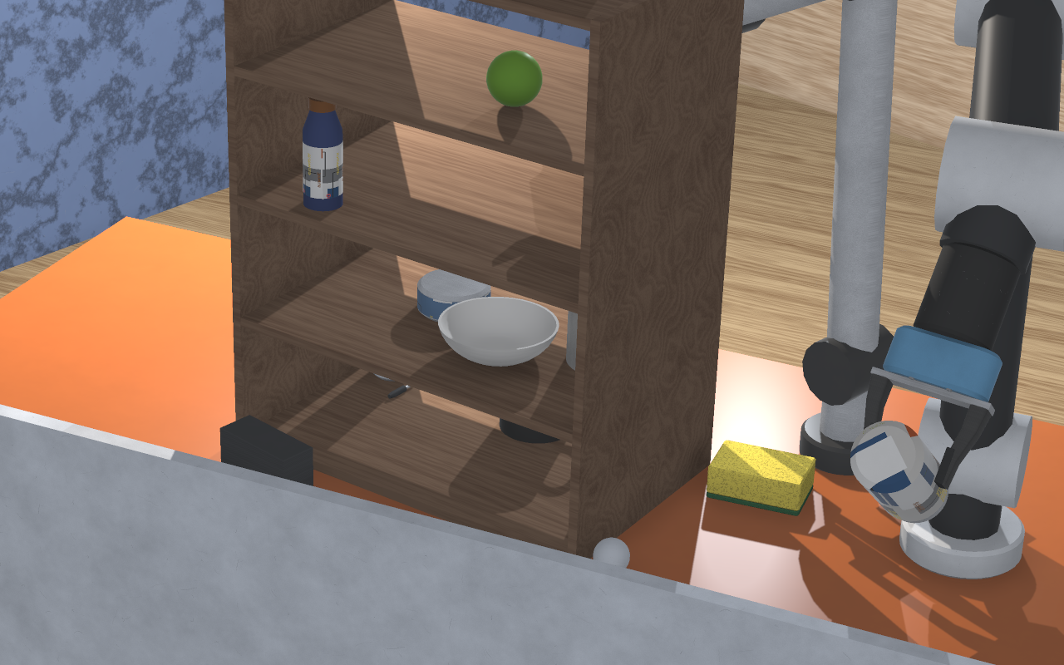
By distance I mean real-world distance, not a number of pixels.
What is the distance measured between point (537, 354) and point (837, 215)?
374mm

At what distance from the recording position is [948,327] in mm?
2029

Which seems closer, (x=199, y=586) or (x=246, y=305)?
(x=199, y=586)

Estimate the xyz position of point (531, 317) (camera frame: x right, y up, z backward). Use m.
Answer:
(0.000, 0.017, -2.721)

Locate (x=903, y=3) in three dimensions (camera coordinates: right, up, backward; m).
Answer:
(0.923, 0.818, -5.981)

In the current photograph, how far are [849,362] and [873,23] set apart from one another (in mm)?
393

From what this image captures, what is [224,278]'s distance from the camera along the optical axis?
322.2 cm

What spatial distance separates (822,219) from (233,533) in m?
3.317

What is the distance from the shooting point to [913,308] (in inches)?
204.97

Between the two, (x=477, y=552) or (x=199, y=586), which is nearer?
(x=477, y=552)

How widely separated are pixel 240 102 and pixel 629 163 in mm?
470

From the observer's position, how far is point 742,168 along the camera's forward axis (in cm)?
588.6

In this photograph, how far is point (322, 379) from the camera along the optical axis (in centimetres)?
292.6

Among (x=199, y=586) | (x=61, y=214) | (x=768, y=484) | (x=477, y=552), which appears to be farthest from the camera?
(x=61, y=214)

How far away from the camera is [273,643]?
2527 mm

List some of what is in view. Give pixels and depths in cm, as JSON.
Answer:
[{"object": "bowl", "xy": [498, 330], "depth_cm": 272.5}, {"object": "sponge", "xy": [761, 477], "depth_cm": 270.9}]

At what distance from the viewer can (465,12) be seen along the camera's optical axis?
6.129 meters

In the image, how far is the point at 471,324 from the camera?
272.1 centimetres
